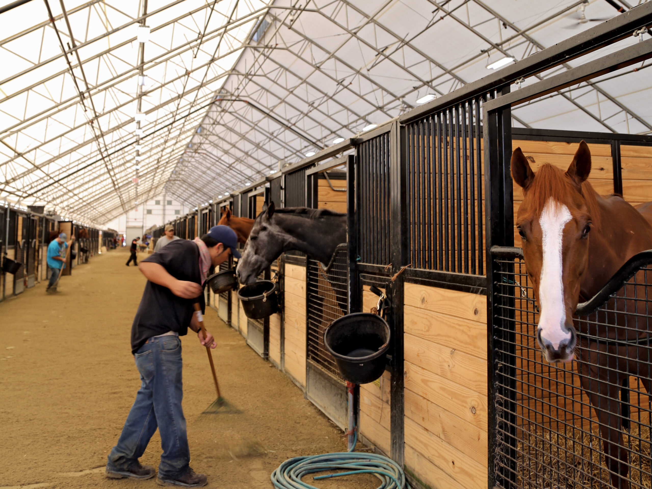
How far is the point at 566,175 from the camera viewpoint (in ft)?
5.17

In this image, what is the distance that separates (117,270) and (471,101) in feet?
69.7

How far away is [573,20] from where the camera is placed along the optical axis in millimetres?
9671

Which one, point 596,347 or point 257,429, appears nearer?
point 596,347

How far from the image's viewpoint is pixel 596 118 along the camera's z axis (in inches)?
484

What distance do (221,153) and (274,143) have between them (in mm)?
7679

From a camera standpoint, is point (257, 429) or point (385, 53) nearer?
point (257, 429)

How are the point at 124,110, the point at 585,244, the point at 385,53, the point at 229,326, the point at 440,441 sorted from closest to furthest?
the point at 585,244
the point at 440,441
the point at 229,326
the point at 385,53
the point at 124,110

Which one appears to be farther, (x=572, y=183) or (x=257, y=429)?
(x=257, y=429)

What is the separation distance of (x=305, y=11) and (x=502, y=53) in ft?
19.1

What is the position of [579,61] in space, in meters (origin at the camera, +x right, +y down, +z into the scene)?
(6.02, -4.35, 10.87)

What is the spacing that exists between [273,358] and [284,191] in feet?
6.51

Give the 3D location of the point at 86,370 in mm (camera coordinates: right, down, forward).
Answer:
(-2632, 1382, 5039)

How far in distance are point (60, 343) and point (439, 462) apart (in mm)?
5842

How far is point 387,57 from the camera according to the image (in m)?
13.0

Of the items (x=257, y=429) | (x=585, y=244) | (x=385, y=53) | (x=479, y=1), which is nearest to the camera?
(x=585, y=244)

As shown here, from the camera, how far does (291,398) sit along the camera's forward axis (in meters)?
4.25

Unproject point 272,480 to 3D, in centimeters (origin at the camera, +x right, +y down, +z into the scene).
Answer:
(-31, 137, 266)

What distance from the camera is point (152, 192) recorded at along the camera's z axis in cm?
5407

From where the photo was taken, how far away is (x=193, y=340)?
7.00m

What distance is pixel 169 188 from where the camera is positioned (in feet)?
178

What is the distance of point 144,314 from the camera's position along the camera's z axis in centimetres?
269

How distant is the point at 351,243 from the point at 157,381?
61.4 inches
